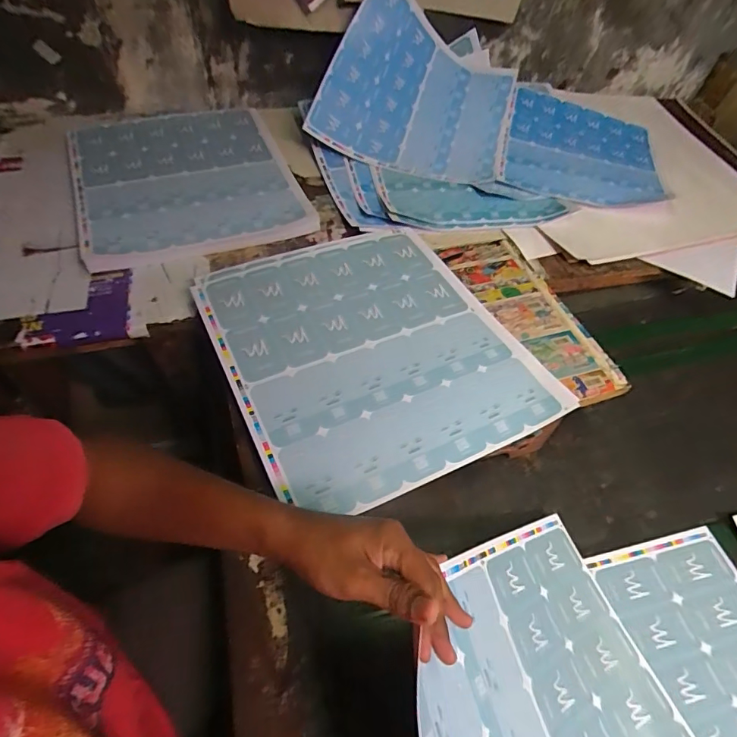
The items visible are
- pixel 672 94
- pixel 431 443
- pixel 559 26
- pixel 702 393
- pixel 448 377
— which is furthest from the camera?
pixel 672 94

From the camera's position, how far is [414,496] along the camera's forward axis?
2.033 ft

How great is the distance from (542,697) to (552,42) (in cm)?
125.4

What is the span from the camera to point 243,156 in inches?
36.12

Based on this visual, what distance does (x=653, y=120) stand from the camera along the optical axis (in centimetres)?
118.0

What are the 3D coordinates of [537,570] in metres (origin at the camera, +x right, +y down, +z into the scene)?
(0.197, 0.235, 0.550)

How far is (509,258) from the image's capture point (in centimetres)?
78.1

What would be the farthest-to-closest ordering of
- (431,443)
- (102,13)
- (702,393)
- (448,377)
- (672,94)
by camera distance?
(672,94) > (102,13) > (702,393) > (448,377) > (431,443)

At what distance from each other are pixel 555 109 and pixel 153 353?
1.041 metres

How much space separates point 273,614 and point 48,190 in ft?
2.649

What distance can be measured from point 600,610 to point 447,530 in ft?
0.648

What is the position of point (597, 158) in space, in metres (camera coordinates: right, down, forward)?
(0.500, -0.459, 1.031)

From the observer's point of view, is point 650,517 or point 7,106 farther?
point 7,106

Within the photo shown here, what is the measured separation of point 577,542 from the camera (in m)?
0.620

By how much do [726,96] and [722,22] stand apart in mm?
166

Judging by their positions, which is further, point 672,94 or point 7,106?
point 672,94

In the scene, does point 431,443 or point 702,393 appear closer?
point 431,443

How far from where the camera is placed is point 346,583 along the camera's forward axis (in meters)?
0.331

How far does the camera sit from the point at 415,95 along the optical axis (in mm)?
1011

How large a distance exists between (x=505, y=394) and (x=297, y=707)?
407 millimetres

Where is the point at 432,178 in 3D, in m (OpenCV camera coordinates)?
(0.128, -0.378, 0.941)

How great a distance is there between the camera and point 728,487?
68.6 cm

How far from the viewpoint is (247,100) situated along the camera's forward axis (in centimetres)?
108.6
